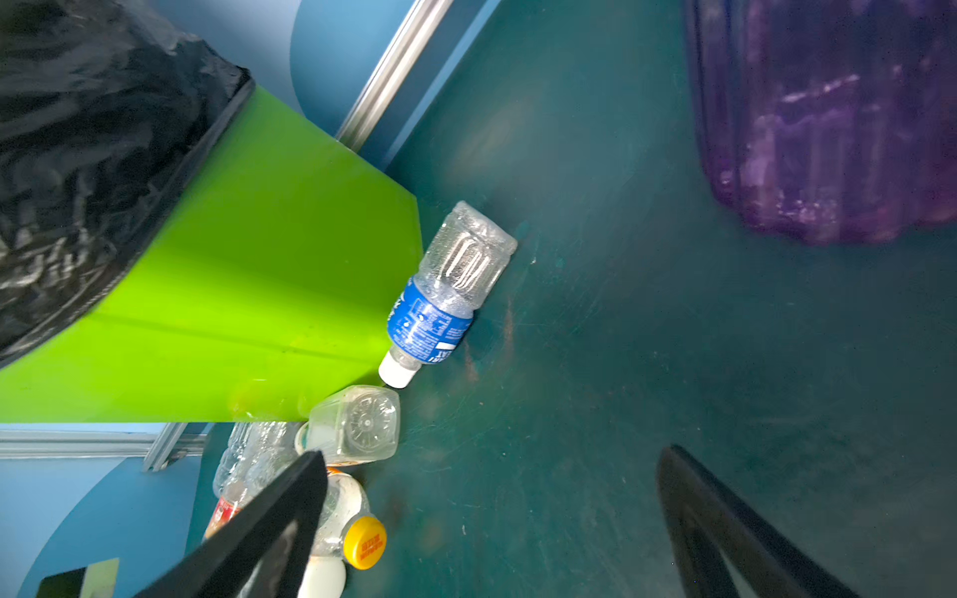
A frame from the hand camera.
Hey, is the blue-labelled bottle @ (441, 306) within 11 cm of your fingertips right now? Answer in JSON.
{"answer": false}
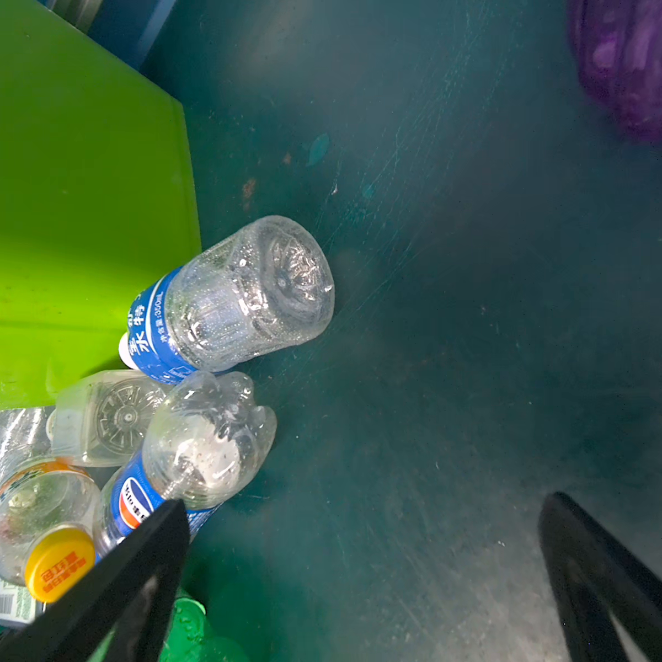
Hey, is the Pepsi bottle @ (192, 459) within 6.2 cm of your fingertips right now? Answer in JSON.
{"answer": false}
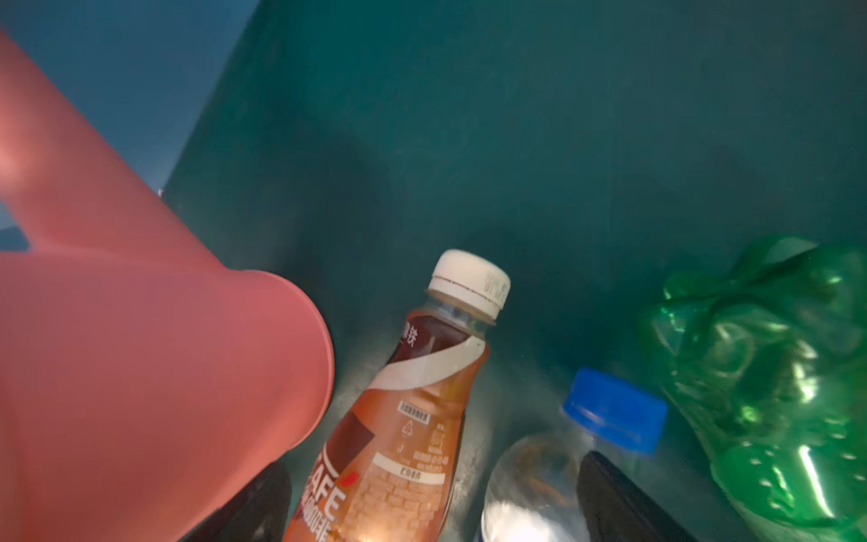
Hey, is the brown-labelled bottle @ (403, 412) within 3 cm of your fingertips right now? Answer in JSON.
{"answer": true}
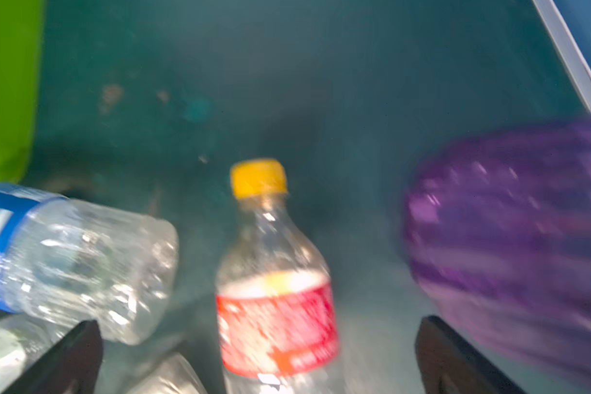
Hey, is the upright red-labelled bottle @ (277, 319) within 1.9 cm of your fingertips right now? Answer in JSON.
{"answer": false}
